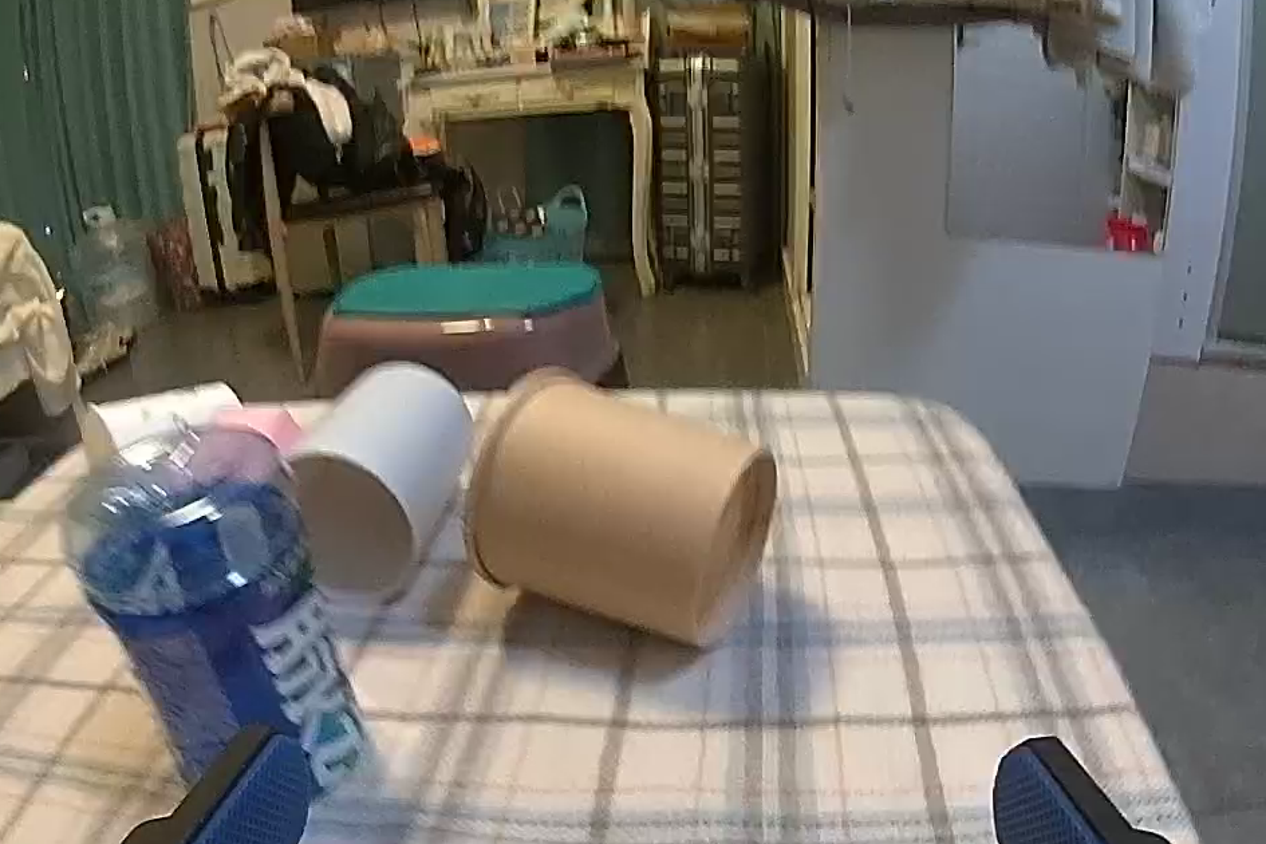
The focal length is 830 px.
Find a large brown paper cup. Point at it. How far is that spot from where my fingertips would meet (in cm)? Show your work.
Where the fingertips would meet: at (661, 724), depth ~ 12.9 cm
Large brown paper cup: at (628, 512), depth ~ 26.7 cm
Forward = object depth - fingertip depth = 26.7 - 12.9 = 13.8 cm
Right of the fingertips ~ -0.9 cm
Down from the fingertips ~ -3.1 cm
Distance = sqrt(forward**2 + right**2 + down**2) = sqrt(13.8**2 + (-0.9)**2 + (-3.1)**2) = 14.2 cm
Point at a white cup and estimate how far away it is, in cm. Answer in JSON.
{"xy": [375, 470], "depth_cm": 29.8}
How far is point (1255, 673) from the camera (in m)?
0.931
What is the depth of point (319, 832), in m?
0.223
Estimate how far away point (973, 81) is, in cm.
120.5
